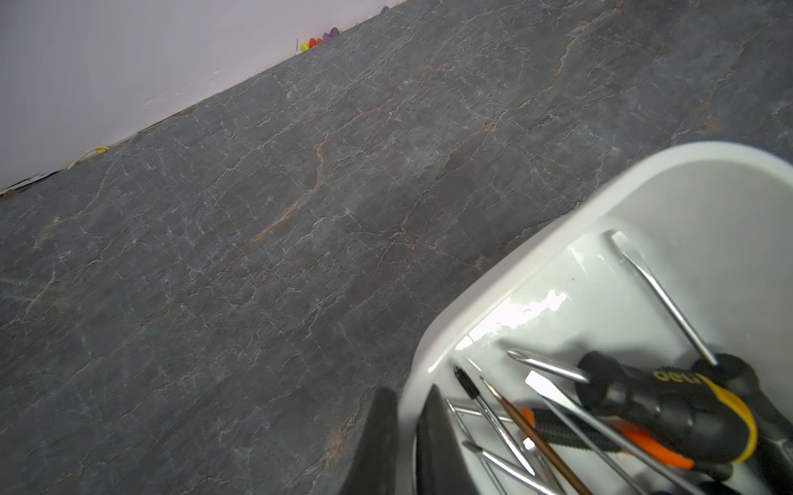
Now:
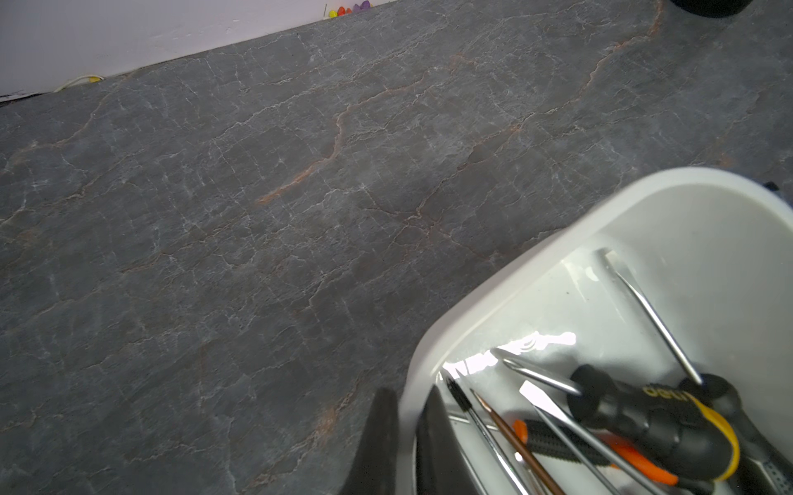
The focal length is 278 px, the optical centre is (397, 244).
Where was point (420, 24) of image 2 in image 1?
[387, 42]
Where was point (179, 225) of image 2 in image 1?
[186, 274]
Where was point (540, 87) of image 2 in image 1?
[510, 82]
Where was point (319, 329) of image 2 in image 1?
[320, 355]
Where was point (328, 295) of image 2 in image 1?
[325, 322]
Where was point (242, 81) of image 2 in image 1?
[228, 129]
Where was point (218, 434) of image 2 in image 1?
[240, 465]
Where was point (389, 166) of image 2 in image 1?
[370, 187]
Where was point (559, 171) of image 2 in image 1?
[538, 164]
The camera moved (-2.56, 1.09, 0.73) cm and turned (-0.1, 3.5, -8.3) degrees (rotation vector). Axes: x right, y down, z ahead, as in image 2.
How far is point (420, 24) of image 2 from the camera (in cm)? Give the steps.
Same point in image 1: (387, 42)
Lens distortion: small, but non-square pixels can throw off triangulation
Estimated depth: about 30.9 cm
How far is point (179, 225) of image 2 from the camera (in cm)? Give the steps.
Same point in image 1: (186, 274)
Lens distortion: small
Without the rotation = (186, 274) rotated by (0.1, -3.5, 8.3) degrees = (156, 241)
Disparity in x = 156 - 179 = -23 px
Pixels from centre = 156 - 397 = -241 px
Depth = (focal length * move right - pixels from centre * move ahead) / disparity = (278 * (-2.56) - (-241) * 0.73) / (-23) = (-711.68 - (-175.93)) / (-23) = -535.75 / (-23) = 23.3 cm
